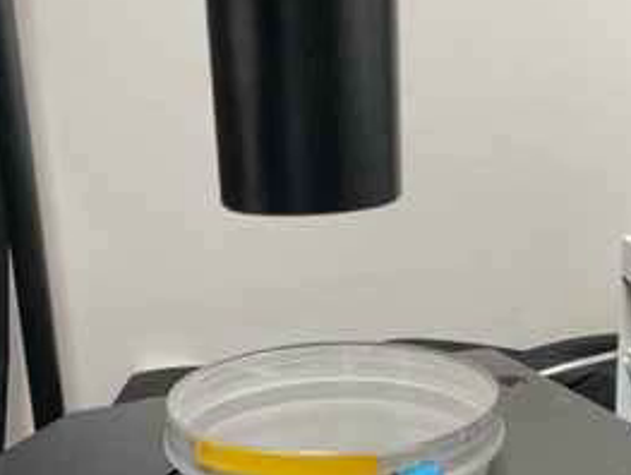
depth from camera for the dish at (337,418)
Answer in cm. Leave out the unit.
27.1
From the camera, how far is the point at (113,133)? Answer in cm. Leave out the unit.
90.1
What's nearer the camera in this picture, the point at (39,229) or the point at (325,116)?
point at (325,116)
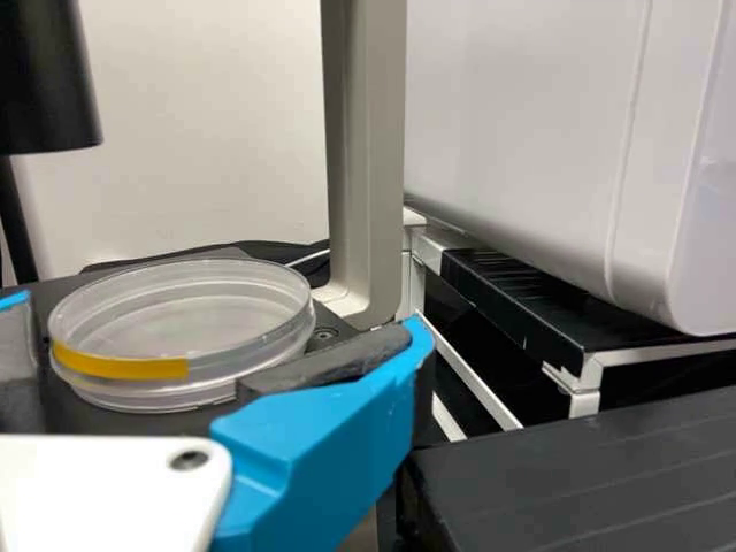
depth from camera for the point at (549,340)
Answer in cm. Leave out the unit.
24.2
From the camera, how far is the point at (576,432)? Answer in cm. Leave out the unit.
17.1
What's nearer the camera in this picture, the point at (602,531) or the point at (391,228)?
point at (602,531)
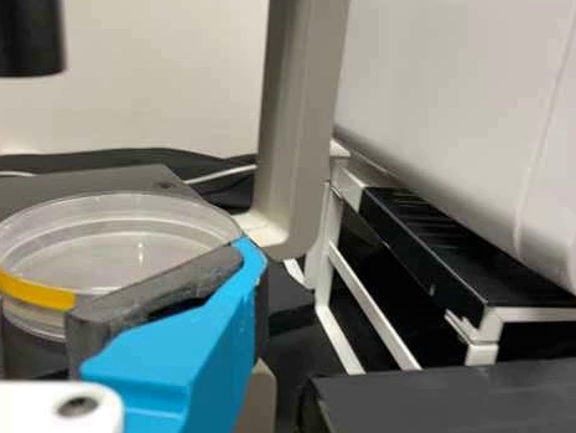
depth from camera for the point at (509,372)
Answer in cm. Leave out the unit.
21.2
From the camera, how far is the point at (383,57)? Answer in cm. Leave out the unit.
36.4
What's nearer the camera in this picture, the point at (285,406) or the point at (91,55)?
point at (285,406)
